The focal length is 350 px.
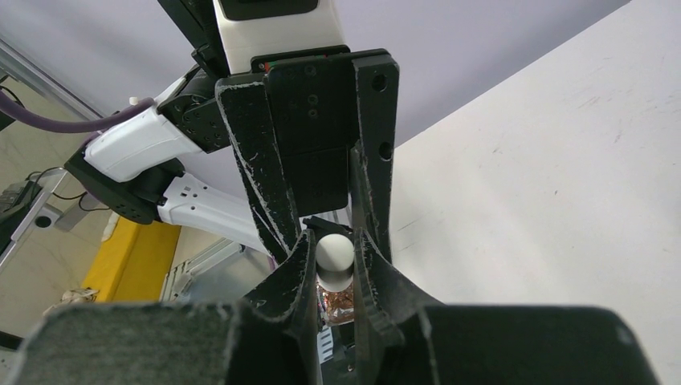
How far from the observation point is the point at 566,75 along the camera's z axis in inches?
23.68

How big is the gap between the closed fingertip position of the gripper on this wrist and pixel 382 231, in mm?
32

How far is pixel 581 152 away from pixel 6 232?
33.04 inches

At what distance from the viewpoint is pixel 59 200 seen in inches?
26.67

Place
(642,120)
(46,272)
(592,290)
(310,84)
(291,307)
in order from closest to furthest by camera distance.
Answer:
(291,307) → (310,84) → (592,290) → (642,120) → (46,272)

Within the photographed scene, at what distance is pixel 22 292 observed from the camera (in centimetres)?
198.2

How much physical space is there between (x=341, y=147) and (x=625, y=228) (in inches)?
15.96

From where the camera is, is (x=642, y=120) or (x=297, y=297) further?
(x=642, y=120)

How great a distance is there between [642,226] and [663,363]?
15.1 centimetres

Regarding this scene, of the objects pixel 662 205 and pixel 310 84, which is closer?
pixel 310 84

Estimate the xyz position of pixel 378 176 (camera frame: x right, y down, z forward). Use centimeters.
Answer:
(1.8, -0.9, 17.1)

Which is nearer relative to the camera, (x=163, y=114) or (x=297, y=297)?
(x=297, y=297)

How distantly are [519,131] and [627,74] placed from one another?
17.1 cm

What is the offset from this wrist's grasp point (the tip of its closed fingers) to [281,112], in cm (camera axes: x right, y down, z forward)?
(-2.8, -5.8, 1.9)

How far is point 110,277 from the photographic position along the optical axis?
6.967 feet

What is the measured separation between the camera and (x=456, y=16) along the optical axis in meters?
0.640

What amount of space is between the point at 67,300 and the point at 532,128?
8.349ft

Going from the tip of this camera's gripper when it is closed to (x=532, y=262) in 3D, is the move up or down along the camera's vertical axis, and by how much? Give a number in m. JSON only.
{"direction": "down", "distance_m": 0.068}

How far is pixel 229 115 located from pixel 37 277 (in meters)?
2.686

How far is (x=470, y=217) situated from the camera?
20.90 inches

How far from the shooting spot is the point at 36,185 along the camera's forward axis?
55.6 cm

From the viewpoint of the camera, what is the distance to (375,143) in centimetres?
16.9

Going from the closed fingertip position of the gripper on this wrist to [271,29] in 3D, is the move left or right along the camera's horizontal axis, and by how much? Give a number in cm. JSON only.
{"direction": "left", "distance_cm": 3.1}

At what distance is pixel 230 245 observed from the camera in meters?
0.843

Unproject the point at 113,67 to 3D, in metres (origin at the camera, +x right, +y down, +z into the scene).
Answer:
(-0.389, -0.218, 0.586)

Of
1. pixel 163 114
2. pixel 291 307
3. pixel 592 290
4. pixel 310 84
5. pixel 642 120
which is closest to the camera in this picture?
pixel 291 307

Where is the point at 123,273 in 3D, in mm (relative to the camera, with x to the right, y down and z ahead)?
(-1373, 496, 2165)
